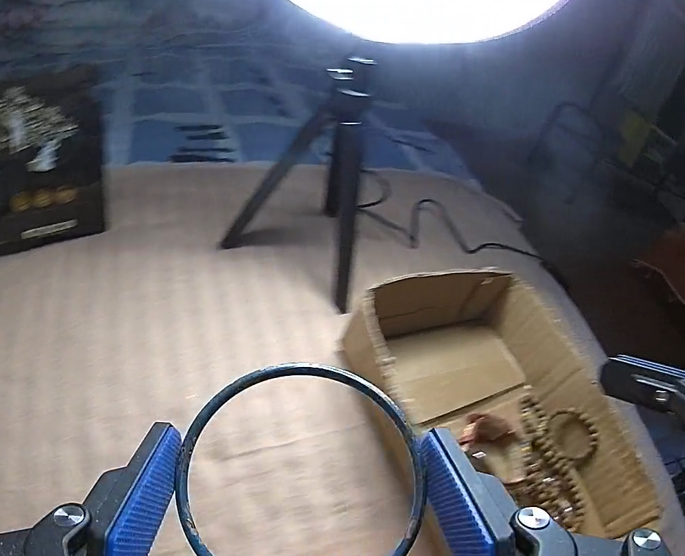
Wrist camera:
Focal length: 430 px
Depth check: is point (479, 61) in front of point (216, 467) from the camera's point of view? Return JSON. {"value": false}
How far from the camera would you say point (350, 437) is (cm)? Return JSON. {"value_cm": 27.3}
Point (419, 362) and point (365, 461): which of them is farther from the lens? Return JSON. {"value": "point (419, 362)"}
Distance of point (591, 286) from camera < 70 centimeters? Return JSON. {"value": false}
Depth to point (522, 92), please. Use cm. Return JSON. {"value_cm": 182.6}
